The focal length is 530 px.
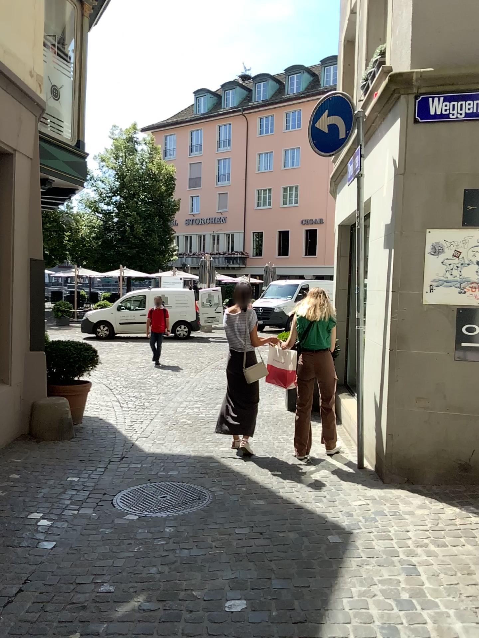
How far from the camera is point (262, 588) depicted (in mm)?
2602

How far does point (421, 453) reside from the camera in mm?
4160

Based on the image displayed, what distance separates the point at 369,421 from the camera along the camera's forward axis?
4.51m

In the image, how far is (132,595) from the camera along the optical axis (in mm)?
2543

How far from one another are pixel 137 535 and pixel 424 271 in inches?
110

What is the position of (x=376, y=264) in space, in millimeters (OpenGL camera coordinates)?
(1104, 429, -4293)

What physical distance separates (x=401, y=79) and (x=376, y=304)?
1759 mm

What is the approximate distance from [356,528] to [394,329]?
1598mm

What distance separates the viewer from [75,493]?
3912 mm

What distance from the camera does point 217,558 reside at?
2.93 metres

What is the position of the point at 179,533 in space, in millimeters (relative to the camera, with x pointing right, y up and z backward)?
(-374, -1331, -3258)

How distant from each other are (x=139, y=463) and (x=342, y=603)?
2.66m

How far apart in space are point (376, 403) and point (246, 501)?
1349 millimetres

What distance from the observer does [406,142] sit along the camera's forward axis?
13.3 ft

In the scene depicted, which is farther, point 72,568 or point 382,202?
point 382,202

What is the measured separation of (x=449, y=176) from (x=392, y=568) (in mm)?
2785

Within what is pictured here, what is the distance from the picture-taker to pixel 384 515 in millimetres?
3455

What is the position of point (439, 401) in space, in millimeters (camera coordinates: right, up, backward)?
(1541, -654, -4113)

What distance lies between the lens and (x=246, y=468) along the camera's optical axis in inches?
182
